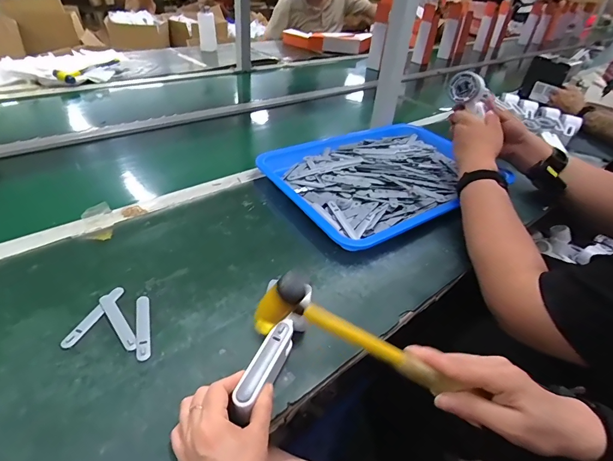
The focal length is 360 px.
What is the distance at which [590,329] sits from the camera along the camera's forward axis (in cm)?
41.0

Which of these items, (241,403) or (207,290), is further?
(207,290)

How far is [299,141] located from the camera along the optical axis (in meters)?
2.276

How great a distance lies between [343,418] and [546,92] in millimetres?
1329

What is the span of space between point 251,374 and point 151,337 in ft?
0.494

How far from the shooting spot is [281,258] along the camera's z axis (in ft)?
1.848

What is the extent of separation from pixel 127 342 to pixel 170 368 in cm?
6.6

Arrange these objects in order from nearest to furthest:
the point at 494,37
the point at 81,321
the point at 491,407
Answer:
the point at 491,407 < the point at 81,321 < the point at 494,37

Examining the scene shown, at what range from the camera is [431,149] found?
0.883 metres

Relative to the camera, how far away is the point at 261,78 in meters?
2.349

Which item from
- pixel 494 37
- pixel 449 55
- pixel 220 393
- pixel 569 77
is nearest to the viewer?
pixel 220 393

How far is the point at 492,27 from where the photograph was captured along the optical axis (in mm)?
2185

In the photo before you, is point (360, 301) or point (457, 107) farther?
point (457, 107)

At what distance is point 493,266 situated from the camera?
510 millimetres

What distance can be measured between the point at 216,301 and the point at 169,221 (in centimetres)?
19.1

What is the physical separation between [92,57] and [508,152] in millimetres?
1394

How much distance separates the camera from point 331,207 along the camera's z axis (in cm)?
63.2

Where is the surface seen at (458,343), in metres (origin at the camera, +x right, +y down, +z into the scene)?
(0.301, 0.225, 0.712)

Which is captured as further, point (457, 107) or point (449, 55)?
point (449, 55)

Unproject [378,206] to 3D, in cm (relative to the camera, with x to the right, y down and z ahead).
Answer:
(13.2, -4.4, 65.5)

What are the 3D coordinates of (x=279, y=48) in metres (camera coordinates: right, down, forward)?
(-0.164, -1.102, 2.180)

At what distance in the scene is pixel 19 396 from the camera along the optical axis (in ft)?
1.207

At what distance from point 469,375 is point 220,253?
384 millimetres
